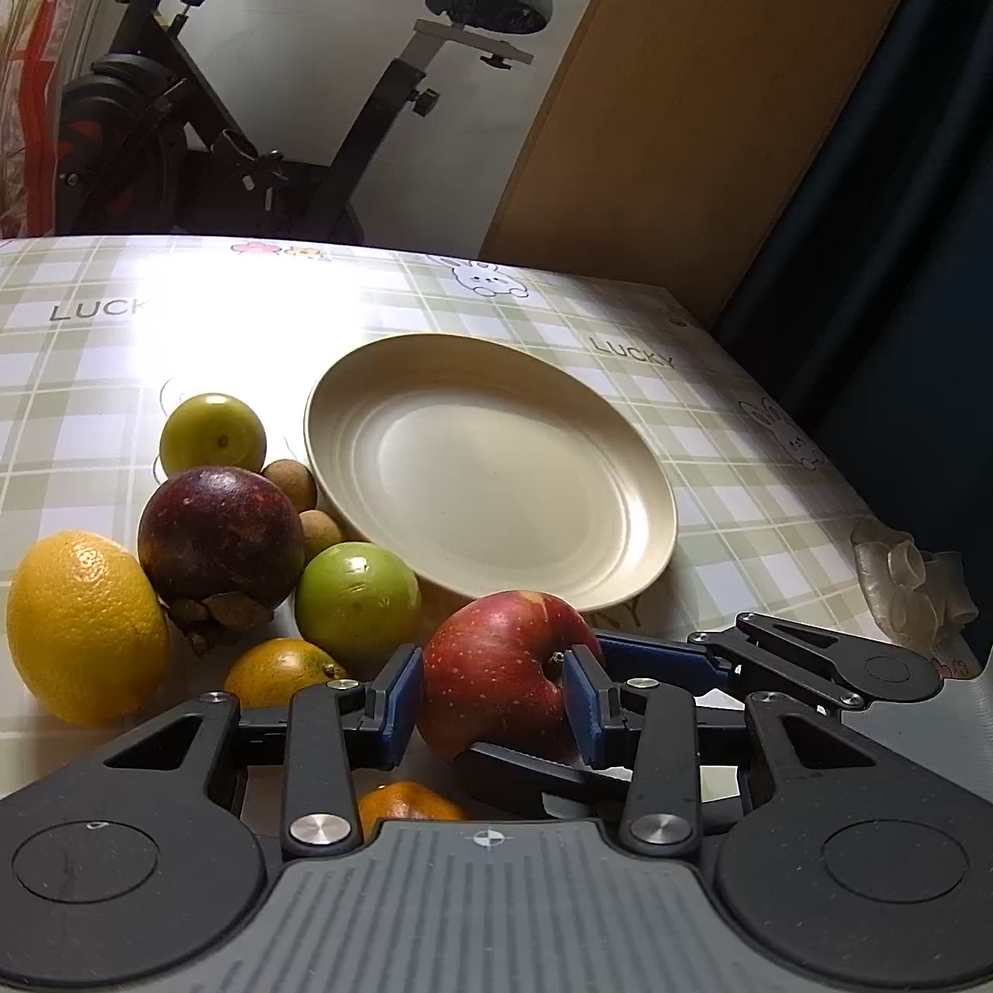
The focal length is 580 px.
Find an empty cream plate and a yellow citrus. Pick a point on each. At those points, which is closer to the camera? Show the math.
Empty cream plate: at (657, 527), depth: about 29.8 cm
Yellow citrus: at (85, 627), depth: about 13.1 cm
Compare the depths: 13.1 < 29.8
Closer to the camera: yellow citrus
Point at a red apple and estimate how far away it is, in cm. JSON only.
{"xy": [495, 666], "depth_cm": 15.2}
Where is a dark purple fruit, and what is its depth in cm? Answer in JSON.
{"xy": [220, 534], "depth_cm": 16.3}
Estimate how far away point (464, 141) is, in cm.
109.9
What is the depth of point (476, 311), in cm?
43.7
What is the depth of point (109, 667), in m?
0.134
